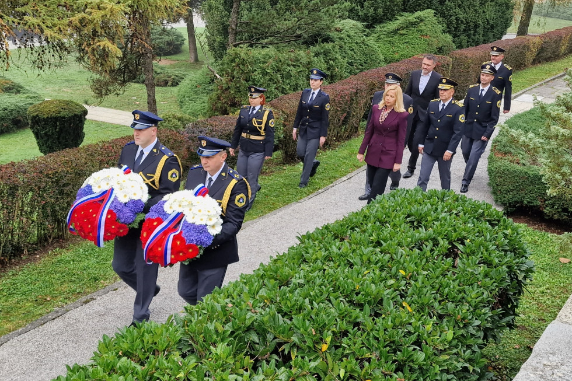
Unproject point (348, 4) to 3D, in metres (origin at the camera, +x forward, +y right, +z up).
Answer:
(16.38, 1.89, 5.64)

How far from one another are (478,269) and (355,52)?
14532 mm

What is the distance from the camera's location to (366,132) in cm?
790

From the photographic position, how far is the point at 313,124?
31.0 feet

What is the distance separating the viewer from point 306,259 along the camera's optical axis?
14.1ft

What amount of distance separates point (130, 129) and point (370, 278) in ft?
52.7

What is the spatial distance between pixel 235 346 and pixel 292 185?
6948 mm

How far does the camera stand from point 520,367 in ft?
15.4

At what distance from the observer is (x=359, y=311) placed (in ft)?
11.1

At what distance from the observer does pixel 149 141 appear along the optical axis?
543 cm

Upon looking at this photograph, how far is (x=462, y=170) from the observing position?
1066cm

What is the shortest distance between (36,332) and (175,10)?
356 inches

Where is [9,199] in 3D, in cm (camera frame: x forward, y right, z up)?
(648, -333, -11)

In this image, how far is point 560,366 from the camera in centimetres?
410

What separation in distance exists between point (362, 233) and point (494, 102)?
5666 mm

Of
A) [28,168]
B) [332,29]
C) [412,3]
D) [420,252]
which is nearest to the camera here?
[420,252]

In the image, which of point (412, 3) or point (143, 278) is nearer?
point (143, 278)

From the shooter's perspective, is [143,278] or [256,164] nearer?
[143,278]

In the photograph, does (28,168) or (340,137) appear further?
(340,137)

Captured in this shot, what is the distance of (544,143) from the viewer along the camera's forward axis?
512cm

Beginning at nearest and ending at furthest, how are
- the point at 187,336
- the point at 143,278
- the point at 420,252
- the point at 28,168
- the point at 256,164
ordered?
the point at 187,336
the point at 420,252
the point at 143,278
the point at 28,168
the point at 256,164

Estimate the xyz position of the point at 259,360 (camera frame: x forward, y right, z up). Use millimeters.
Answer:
(3150, -155, -997)

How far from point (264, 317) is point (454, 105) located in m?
6.19
